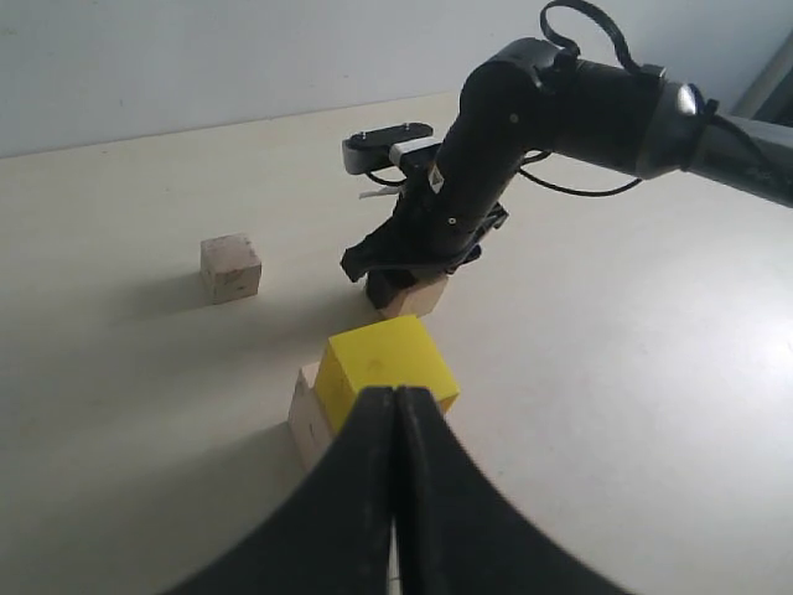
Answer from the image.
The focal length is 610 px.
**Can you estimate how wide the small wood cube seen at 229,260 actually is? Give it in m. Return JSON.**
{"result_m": 0.049}

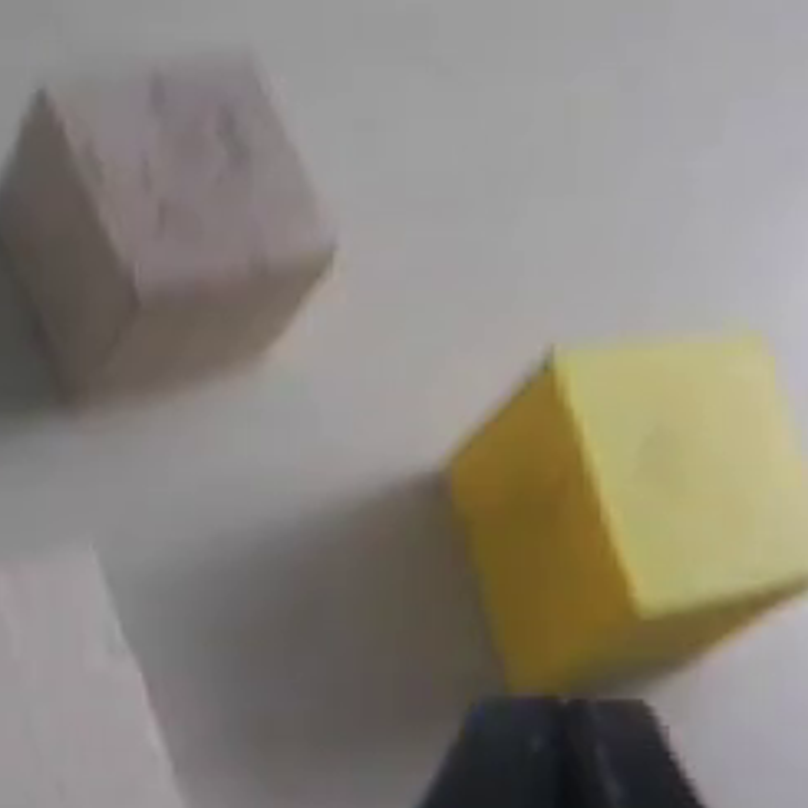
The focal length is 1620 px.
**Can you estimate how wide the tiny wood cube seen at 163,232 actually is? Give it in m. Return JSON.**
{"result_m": 0.067}

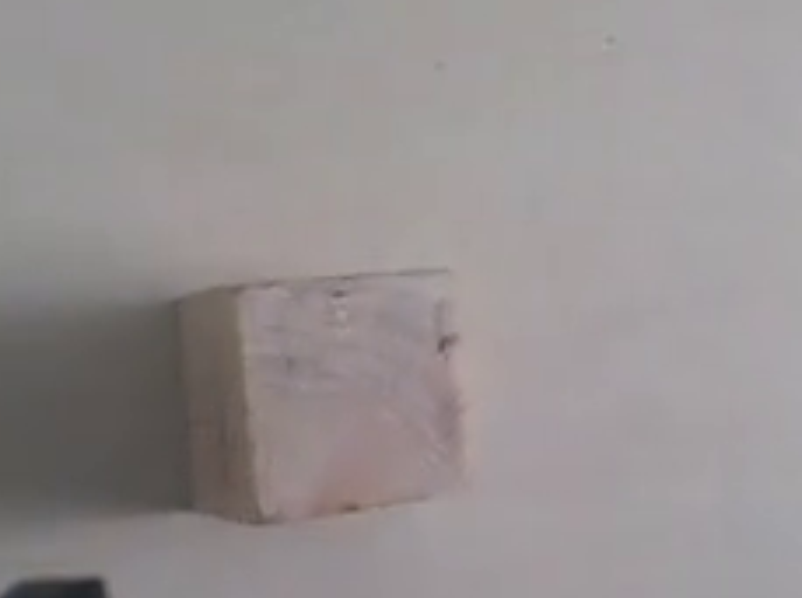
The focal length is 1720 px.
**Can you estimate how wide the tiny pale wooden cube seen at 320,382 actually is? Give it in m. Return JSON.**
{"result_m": 0.048}

